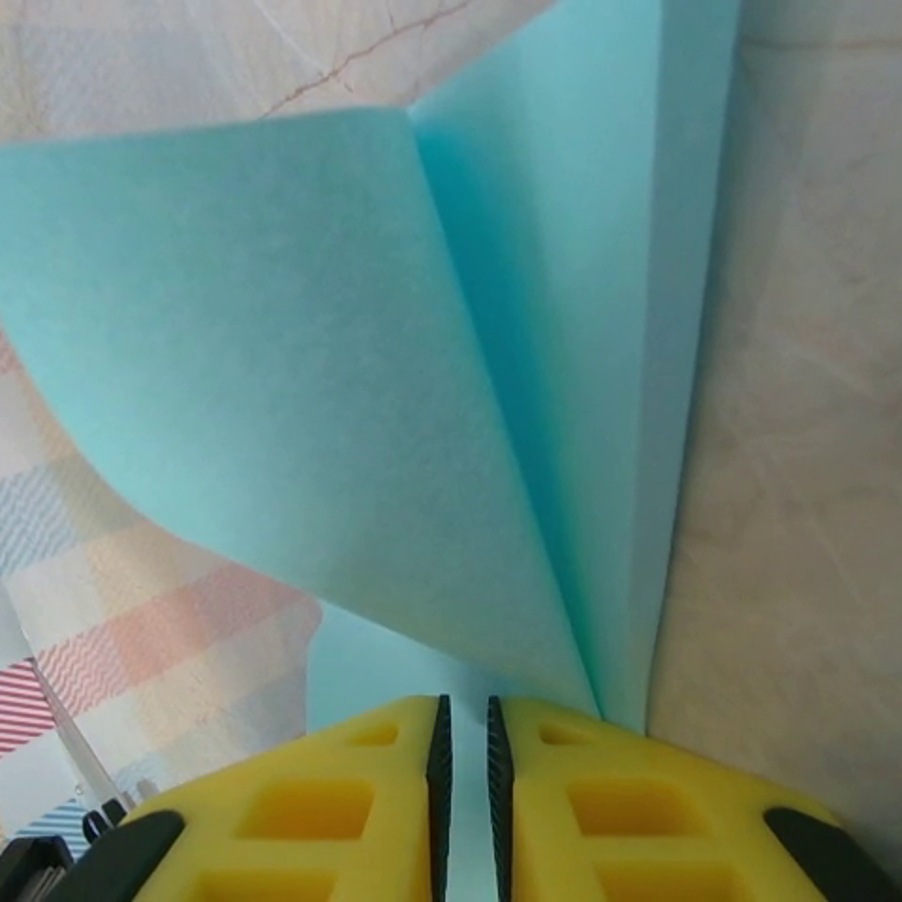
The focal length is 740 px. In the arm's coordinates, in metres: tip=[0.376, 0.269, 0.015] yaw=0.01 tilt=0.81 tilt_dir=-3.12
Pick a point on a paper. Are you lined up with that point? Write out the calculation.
Paper: at (389, 374)
Where the gripper would land, going straight down: (482, 723)
Error right in the picture: about 0.000 m
Error up in the picture: about 0.050 m
Picture right, in the arm's axes = (cos(yaw), sin(yaw)) = (cos(0.01), sin(0.01)) = (1.000, 0.010)
Picture up, in the arm's axes = (-sin(yaw), cos(yaw)) = (-0.010, 1.000)
Move = error right * picture right + error up * picture up = 0.000 * (1.000, 0.010) + 0.050 * (-0.010, 1.000) = (-0.001, 0.050) m
Goal = tip + move = (0.376, 0.269) + (-0.001, 0.050) = (0.375, 0.319) m
Distance to move = sqrt((-0.001)^2 + 0.050^2) = 0.050 m
Lined up (within 0.02 m)? 0.050 >= 0.02, so no
